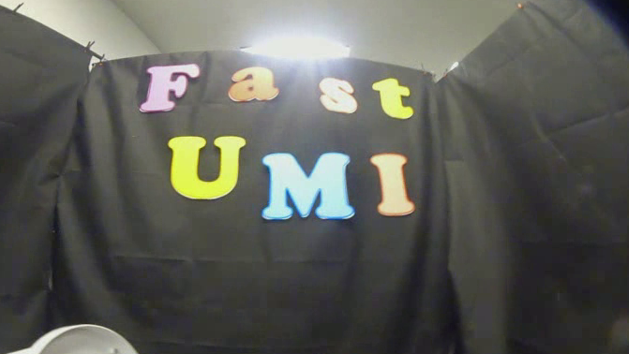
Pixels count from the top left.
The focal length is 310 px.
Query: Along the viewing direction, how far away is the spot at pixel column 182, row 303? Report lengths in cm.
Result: Somewhere near 98.0 centimetres.
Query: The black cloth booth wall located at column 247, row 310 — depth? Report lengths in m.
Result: That's 1.013 metres.
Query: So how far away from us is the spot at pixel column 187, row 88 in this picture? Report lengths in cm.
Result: Its depth is about 141.3 centimetres.
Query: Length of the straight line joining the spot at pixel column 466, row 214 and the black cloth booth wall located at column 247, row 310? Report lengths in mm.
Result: It comes to 959 millimetres.
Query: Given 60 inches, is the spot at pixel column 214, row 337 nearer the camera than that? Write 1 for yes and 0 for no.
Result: 1
